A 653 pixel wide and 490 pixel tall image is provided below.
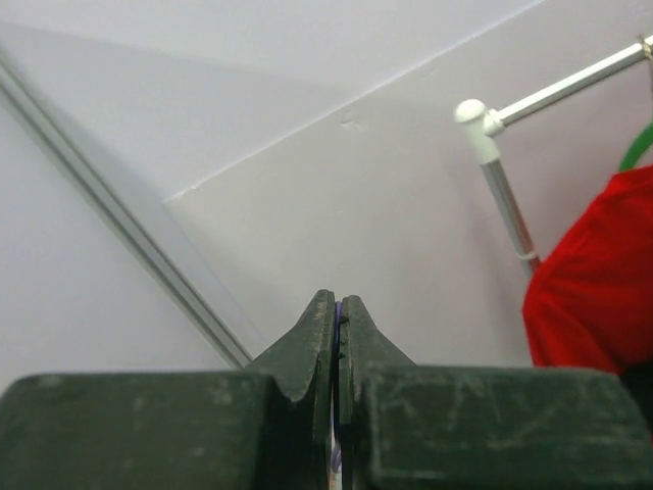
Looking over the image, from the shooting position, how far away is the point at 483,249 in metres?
0.71

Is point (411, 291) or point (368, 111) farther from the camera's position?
point (411, 291)

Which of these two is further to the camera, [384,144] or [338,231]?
[338,231]

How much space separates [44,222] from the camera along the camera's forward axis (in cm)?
62.9

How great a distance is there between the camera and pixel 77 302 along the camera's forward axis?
0.69 m

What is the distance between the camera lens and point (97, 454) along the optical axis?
32mm

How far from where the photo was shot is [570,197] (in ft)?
2.19

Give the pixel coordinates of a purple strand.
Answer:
[336, 317]

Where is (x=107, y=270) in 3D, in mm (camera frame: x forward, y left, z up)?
(676, 330, -38)

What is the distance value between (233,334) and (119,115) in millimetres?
382

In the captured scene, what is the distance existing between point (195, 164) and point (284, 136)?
133 mm

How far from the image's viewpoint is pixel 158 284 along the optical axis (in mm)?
701

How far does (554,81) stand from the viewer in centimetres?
59.1

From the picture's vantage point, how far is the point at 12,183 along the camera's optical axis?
60.0 cm

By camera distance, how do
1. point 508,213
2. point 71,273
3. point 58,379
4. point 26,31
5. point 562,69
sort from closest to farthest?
point 58,379, point 508,213, point 26,31, point 562,69, point 71,273

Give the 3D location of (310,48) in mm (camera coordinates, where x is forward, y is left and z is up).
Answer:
(571, 20, 254)

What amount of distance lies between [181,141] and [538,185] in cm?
52.7

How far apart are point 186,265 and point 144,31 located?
0.34 metres
